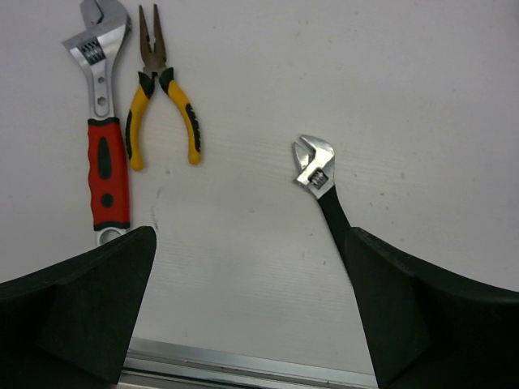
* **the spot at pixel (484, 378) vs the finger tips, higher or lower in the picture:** lower
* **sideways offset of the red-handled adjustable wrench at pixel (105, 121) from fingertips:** 142 millimetres left
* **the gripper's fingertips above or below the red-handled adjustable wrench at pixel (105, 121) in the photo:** below
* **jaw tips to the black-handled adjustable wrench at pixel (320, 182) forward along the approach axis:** 129 millimetres
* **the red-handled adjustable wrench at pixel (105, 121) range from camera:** 298 millimetres
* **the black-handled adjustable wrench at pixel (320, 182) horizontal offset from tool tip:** 64 millimetres right
